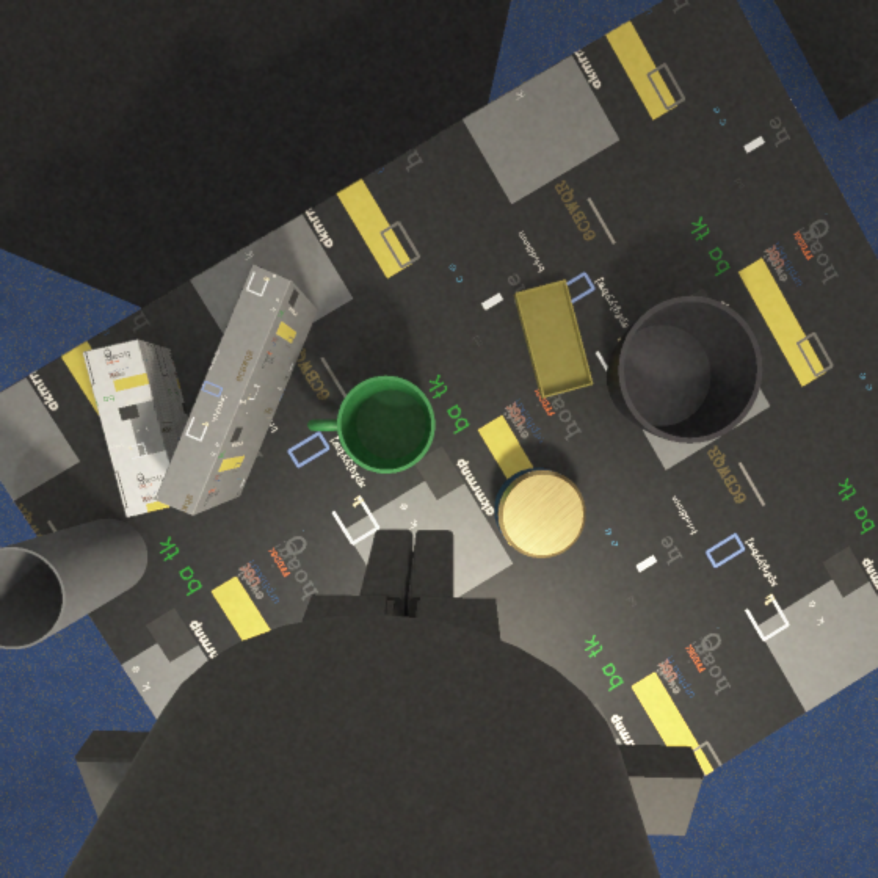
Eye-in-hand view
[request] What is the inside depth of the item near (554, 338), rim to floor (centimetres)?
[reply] 0.8
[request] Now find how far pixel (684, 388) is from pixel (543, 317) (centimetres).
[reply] 15.9
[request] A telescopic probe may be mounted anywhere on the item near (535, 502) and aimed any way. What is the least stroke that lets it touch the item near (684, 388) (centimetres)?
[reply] 8.0
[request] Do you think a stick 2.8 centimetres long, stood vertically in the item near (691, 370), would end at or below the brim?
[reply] Yes
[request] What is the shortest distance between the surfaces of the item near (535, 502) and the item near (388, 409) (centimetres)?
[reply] 8.8
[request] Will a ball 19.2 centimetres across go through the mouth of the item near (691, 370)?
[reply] No
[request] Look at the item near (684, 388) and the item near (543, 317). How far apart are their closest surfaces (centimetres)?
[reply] 1.4
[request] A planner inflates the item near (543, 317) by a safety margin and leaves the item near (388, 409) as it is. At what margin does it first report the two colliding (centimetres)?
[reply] 11.5
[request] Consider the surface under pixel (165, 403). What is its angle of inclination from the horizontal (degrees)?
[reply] 90
